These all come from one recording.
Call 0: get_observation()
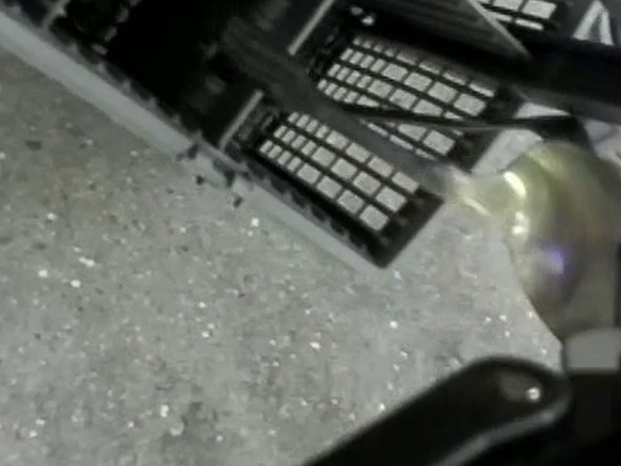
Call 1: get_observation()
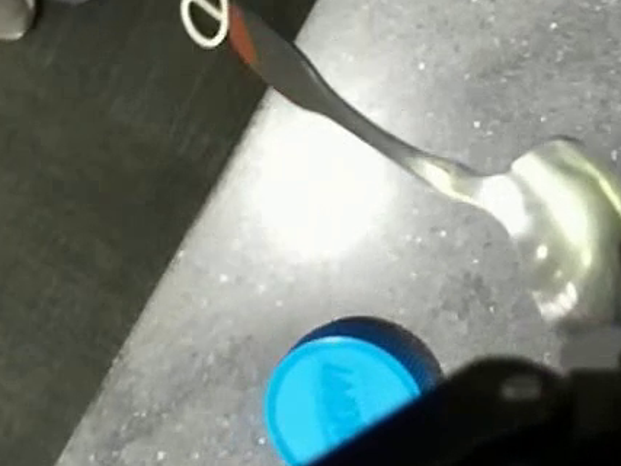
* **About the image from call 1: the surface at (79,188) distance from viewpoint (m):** 1.531
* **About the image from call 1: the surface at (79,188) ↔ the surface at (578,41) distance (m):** 1.190
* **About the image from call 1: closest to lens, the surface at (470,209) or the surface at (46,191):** surface at (470,209)
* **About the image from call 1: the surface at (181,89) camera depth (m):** 1.425
